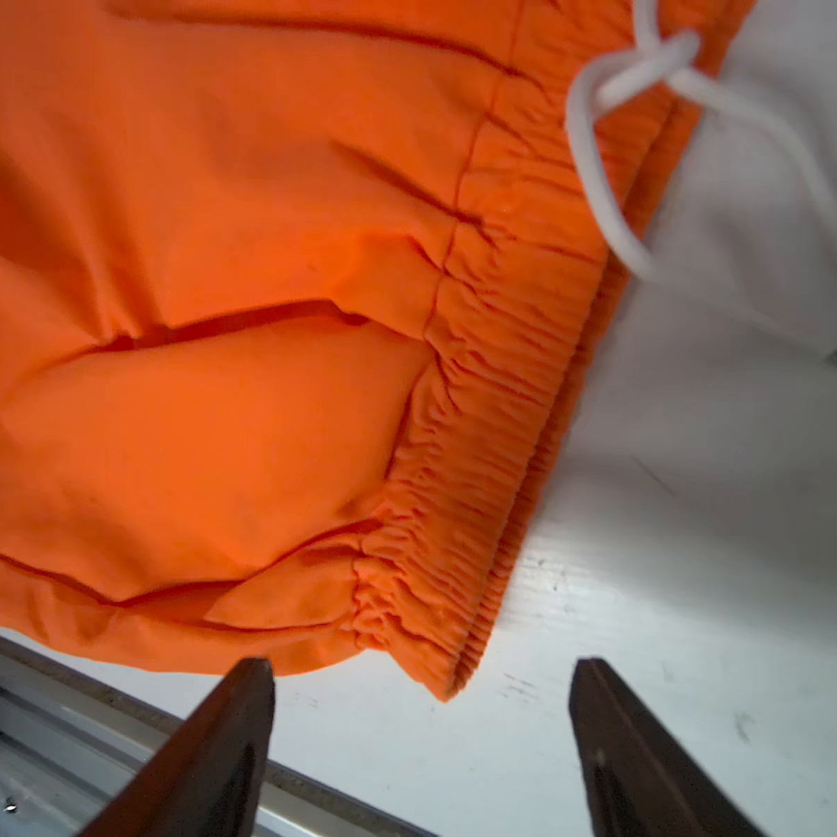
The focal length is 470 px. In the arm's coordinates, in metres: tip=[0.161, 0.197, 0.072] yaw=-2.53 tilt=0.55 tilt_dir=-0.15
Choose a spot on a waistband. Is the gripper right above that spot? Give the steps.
Waistband: at (494, 435)
Spot straight below the gripper: (492, 572)
Error right in the image ≈ 0.001 m
Error up in the image ≈ 0.041 m
Image right, in the arm's axes = (cos(yaw), sin(yaw)) = (cos(-2.53), sin(-2.53)) = (-0.819, -0.574)
Image up, in the arm's axes = (-sin(yaw), cos(yaw)) = (0.574, -0.819)
Move = error right · image right + error up · image up = 0.001 · (-0.819, -0.574) + 0.041 · (0.574, -0.819) = (0.023, -0.034) m
Goal = tip + move = (0.161, 0.197) + (0.023, -0.034) = (0.184, 0.163) m
Length of the move = √(0.023² + (-0.034)²) = 0.041 m
Lined up (within 0.02 m)? 0.041 ≥ 0.02, so no
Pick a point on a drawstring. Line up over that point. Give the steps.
Drawstring: at (596, 181)
Spot straight below the gripper: (492, 572)
Error right in the image ≈ 0.027 m
Error up in the image ≈ 0.103 m
Image right, in the arm's axes = (cos(yaw), sin(yaw)) = (cos(-2.53), sin(-2.53)) = (-0.819, -0.574)
Image up, in the arm's axes = (-sin(yaw), cos(yaw)) = (0.574, -0.819)
Move = error right · image right + error up · image up = 0.027 · (-0.819, -0.574) + 0.103 · (0.574, -0.819) = (0.037, -0.100) m
Goal = tip + move = (0.161, 0.197) + (0.037, -0.100) = (0.198, 0.097) m
Length of the move = √(0.037² + (-0.100)²) = 0.107 m
Lined up before moving (within 0.02 m)? 0.107 ≥ 0.02, so no
